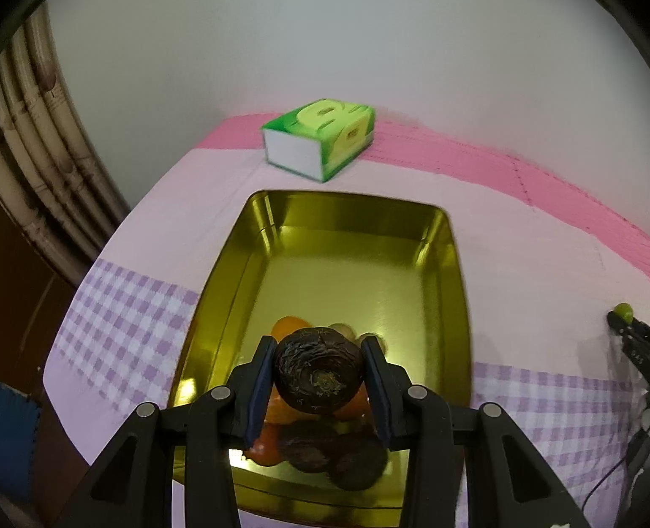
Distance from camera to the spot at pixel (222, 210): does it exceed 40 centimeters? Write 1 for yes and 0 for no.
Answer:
0
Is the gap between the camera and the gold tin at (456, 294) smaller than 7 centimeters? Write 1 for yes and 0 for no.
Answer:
0
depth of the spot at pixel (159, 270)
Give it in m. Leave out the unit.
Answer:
0.234
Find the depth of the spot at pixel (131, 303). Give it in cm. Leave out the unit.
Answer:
21.2
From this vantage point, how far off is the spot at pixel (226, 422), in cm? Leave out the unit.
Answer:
6.4
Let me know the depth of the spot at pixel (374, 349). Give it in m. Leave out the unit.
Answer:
0.100
